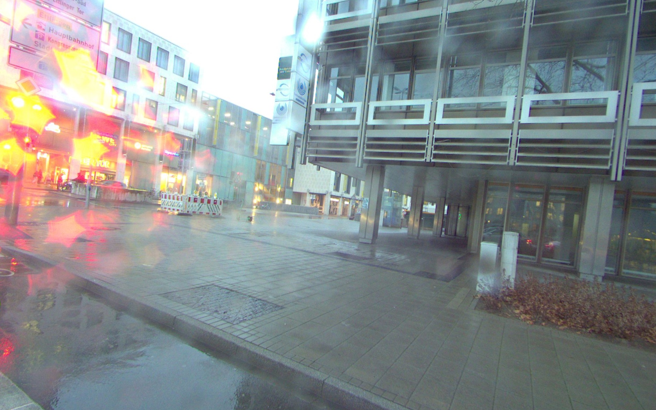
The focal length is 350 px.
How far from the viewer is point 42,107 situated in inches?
1577

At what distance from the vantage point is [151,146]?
5133 centimetres

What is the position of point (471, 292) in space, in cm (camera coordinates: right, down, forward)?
(300, 175, 725)

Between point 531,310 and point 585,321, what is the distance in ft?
2.41

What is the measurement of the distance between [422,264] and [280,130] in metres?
9.70

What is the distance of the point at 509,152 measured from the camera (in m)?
11.6

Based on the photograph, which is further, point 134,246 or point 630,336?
point 134,246

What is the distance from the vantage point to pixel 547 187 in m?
13.7

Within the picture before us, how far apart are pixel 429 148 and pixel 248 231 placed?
24.6 feet

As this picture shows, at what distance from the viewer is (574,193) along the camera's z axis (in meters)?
13.4

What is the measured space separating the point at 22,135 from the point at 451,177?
141ft

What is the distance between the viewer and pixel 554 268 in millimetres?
12548

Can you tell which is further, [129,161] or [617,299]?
[129,161]

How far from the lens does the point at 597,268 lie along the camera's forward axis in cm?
1060

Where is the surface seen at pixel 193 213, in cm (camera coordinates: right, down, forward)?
(-752, 43, 1939)

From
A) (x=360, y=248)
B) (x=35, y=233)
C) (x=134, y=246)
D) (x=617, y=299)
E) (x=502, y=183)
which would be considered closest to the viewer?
(x=617, y=299)

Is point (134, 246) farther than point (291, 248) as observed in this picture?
No

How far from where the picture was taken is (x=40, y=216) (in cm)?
1174

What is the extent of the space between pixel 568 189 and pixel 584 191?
20.1 inches

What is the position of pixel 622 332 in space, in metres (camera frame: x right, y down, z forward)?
(4.34, 1.81, 5.11)

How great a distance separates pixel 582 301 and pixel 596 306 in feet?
1.39

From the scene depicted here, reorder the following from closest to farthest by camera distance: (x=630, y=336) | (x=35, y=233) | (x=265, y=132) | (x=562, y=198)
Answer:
(x=630, y=336), (x=35, y=233), (x=562, y=198), (x=265, y=132)

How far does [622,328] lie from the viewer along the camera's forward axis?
16.8ft
